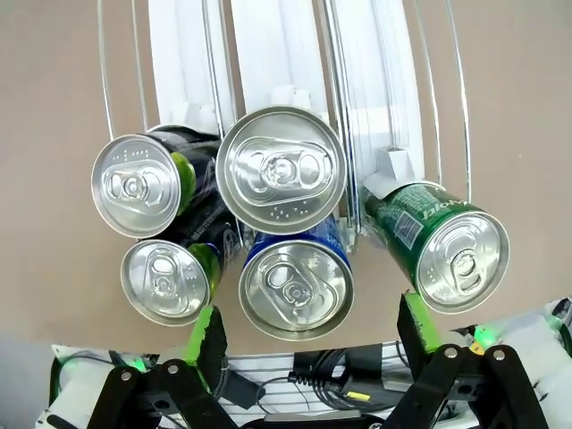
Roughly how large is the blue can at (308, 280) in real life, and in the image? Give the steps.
Actual size ≈ 5.0 cm
Edges: (239, 297), (350, 270)
Apparent size = √((350 − 239)² + (297 − 270)²) = 114 px
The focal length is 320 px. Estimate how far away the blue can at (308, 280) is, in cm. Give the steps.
Distance from the camera = focal length × actual size / apparent size = 320 × 5.0 / 114 = 14.0 cm
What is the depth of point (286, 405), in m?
0.532
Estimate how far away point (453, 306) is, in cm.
13.8
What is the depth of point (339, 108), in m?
0.244
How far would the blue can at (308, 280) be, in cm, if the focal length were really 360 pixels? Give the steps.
Distance from the camera = focal length × actual size / apparent size = 360 × 5.0 / 114 = 15.8 cm
